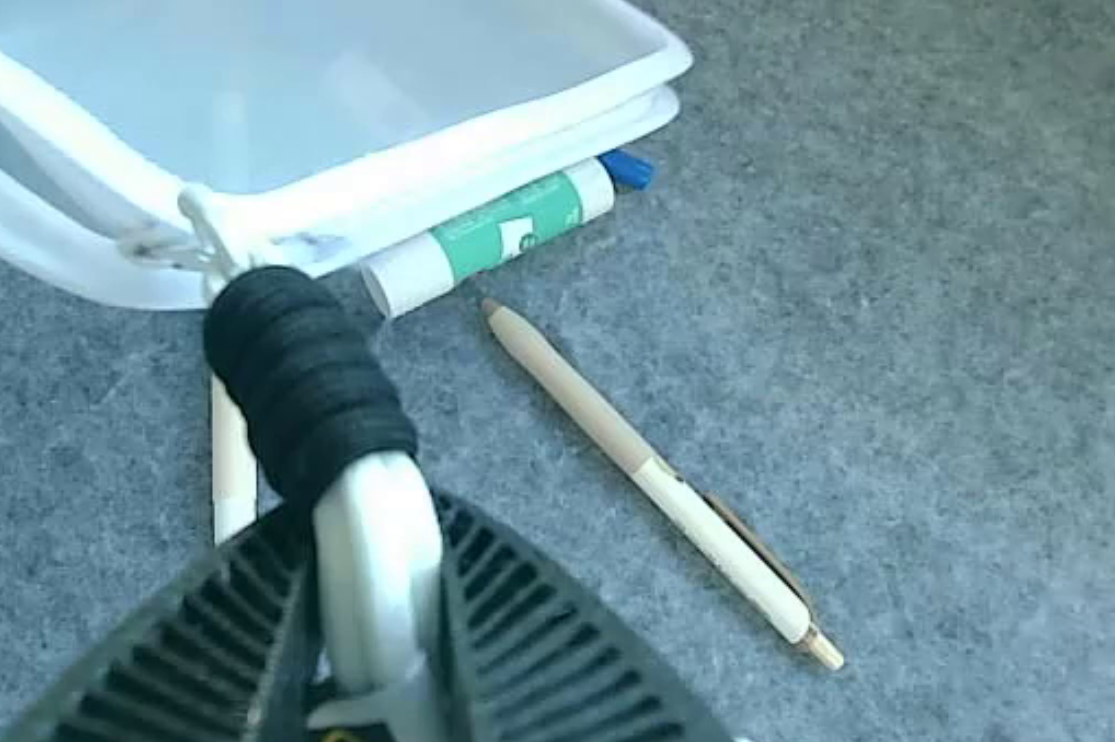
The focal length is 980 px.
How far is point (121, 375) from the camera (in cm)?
29.0
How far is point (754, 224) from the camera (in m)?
0.339
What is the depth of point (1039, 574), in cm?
30.9
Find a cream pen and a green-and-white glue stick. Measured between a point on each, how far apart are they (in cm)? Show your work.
Cream pen: at (653, 480), depth ≈ 29.3 cm
Green-and-white glue stick: at (509, 239), depth ≈ 30.4 cm
Offset in the image plane ≈ 8.4 cm
Depth offset = 30.4 - 29.3 = 1.1 cm
Distance = √(offset in the image plane² + depth offset²) = √(8.4² + 1.1²) = 8.5 cm
